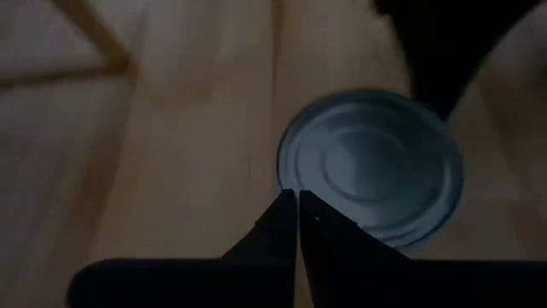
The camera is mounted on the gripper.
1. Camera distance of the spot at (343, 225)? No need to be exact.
8 cm
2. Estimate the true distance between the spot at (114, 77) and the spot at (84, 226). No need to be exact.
13 cm
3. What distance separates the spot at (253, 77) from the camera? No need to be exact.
21 cm
